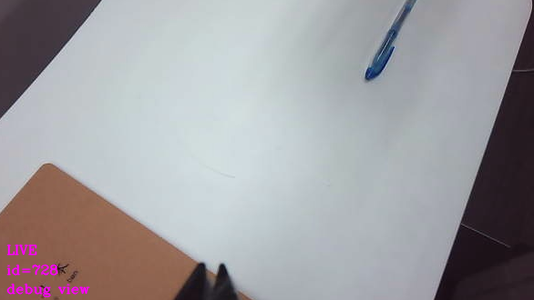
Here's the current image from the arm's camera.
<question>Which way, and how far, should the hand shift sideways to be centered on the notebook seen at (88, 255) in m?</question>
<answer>left: 0.134</answer>
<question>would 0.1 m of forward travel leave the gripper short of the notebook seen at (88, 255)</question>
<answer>yes</answer>
